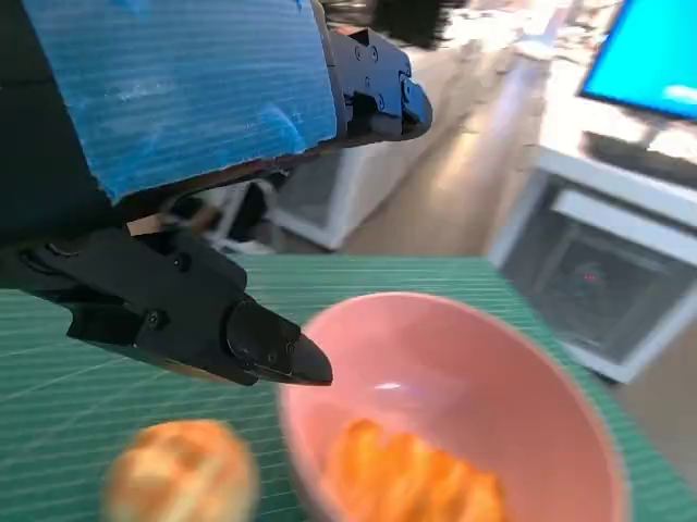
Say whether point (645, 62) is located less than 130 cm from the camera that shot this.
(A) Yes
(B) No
A
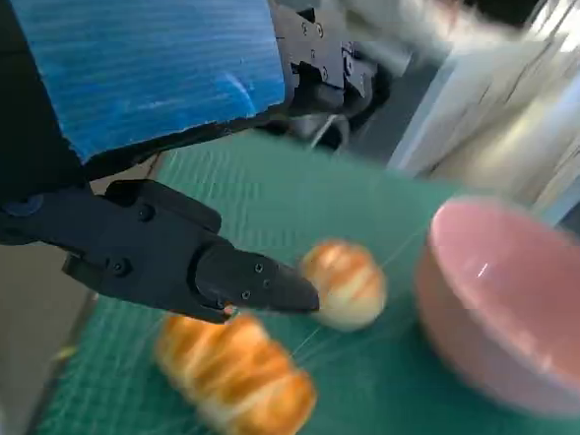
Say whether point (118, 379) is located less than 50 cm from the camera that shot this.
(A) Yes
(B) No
A
